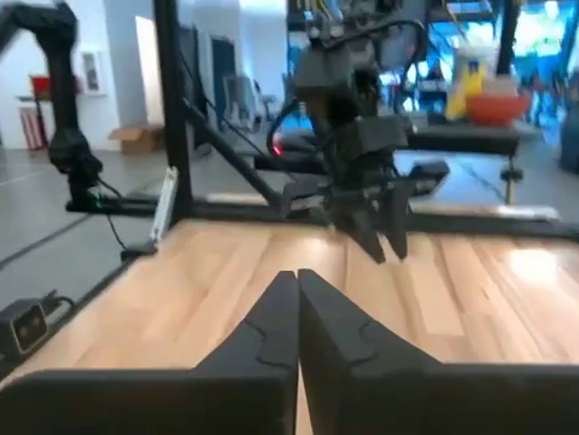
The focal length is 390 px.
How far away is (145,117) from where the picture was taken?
17.724 ft

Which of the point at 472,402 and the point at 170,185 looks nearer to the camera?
the point at 472,402

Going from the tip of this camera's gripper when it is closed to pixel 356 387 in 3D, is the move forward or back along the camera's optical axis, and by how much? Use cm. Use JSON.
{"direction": "back", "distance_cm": 4.9}

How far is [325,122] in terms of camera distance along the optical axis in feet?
1.397

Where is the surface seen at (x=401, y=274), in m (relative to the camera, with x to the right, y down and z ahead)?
(0.164, 0.085, 0.593)

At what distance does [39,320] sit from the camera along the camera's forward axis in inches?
16.06

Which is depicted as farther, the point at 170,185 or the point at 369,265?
the point at 170,185

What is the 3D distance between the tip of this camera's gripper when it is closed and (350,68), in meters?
0.331

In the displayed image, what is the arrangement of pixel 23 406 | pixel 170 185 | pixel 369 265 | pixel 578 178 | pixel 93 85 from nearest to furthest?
pixel 23 406
pixel 369 265
pixel 170 185
pixel 578 178
pixel 93 85

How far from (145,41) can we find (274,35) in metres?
1.729

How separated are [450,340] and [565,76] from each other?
5.266 m

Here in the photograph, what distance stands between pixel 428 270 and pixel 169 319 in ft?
1.262

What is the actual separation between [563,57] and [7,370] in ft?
18.387

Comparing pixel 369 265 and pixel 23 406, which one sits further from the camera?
pixel 369 265

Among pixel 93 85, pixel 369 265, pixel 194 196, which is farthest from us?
pixel 93 85

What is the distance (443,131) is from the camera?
3.219ft

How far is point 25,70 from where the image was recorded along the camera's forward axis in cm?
438.8

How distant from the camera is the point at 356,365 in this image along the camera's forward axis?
61mm

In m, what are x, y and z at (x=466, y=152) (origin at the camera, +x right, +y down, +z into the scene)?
(0.429, -0.157, 0.990)

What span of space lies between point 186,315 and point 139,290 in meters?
0.100

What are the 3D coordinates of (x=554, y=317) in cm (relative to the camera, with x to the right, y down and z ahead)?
(32.1, 12.1, 49.8)

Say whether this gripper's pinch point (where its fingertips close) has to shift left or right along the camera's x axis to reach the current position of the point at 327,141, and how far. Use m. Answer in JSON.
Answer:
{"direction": "right", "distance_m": 0.038}

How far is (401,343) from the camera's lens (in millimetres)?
67

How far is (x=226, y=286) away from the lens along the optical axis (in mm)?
549

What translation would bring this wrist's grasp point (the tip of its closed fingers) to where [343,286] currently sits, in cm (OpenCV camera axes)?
(7.2, 7.8, 44.6)

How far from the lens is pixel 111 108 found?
4914mm

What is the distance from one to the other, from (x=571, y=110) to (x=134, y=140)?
16.774 ft
